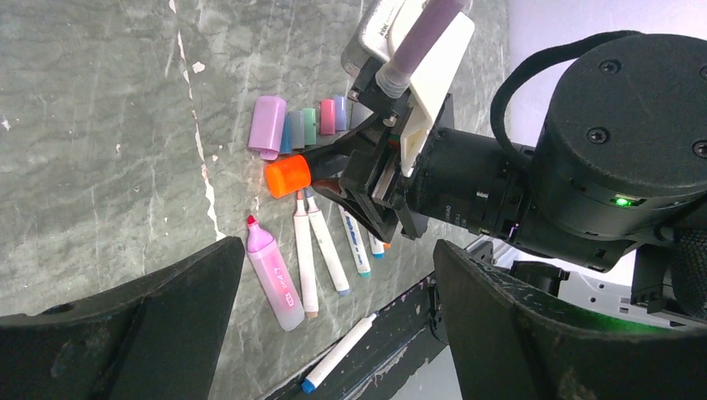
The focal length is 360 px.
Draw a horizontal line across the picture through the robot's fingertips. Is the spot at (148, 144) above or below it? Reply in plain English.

In the picture, the spot at (148, 144) is above the robot's fingertips.

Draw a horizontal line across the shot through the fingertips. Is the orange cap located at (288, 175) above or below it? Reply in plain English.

In the shot, the orange cap located at (288, 175) is above the fingertips.

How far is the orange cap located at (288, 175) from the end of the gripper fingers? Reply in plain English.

Around 13.5 cm, I'd say.

